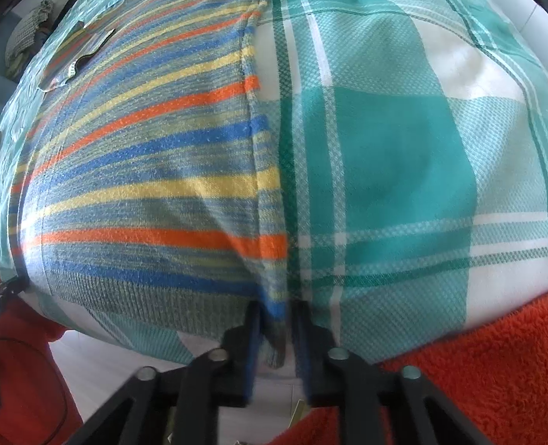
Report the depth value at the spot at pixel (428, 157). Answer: 0.096 m
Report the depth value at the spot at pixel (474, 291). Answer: 0.088 m
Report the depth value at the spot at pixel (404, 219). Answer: 0.096 m
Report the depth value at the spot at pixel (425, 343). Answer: 0.096 m
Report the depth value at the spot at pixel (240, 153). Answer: 0.106 m
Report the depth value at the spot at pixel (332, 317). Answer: 0.102 m
